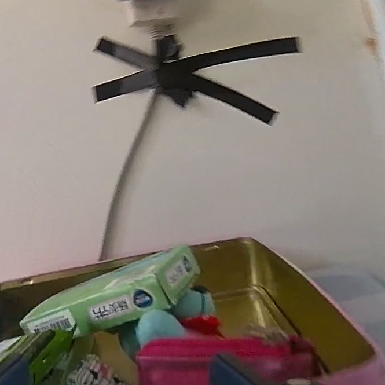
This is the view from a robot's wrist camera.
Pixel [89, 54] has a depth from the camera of 44 cm.
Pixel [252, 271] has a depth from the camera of 43 cm.
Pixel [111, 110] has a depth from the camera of 44 cm.
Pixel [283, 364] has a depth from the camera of 17 cm.
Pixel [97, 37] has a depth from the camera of 43 cm.
